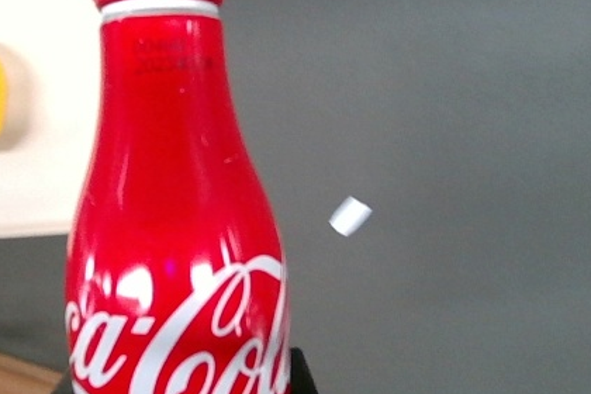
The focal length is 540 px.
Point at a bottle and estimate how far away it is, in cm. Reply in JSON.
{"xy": [176, 296], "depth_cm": 10.2}
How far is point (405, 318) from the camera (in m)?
0.455
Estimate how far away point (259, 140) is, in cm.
41.1
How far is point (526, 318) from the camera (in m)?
0.452
